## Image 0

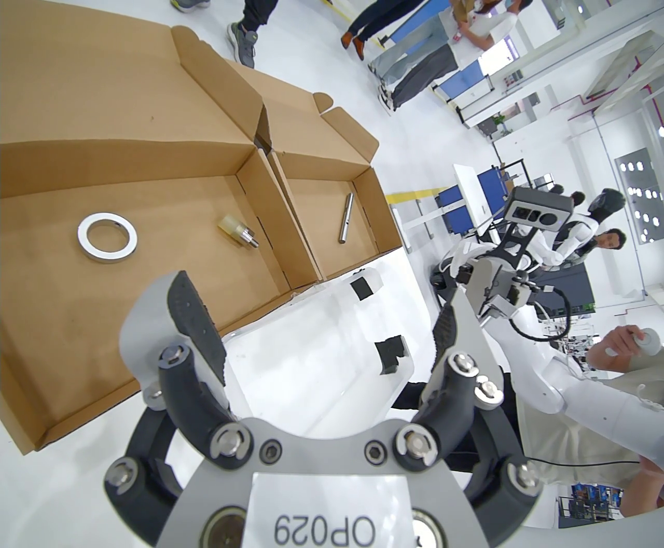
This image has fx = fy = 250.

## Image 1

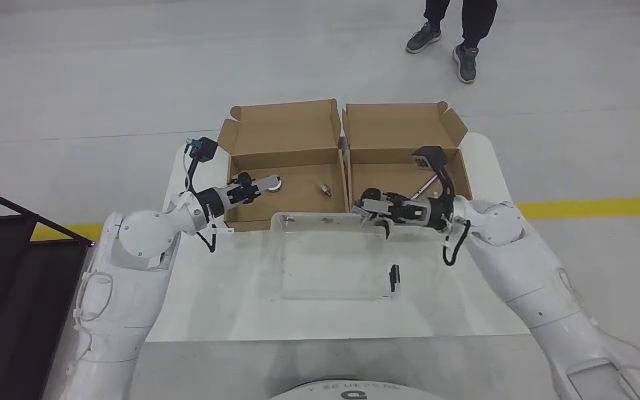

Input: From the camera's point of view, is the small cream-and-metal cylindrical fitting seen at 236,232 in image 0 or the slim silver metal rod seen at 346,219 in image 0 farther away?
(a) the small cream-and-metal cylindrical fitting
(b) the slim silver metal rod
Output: b
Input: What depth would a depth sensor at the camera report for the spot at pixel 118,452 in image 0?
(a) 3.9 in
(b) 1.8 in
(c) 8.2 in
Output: c
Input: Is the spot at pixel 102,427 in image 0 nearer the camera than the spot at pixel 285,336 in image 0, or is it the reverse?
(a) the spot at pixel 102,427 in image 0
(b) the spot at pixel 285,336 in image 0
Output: a
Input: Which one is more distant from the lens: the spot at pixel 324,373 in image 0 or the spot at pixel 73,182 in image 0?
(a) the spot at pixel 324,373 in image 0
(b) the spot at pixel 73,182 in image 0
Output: a
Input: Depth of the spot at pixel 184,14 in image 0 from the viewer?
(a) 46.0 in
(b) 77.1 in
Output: a
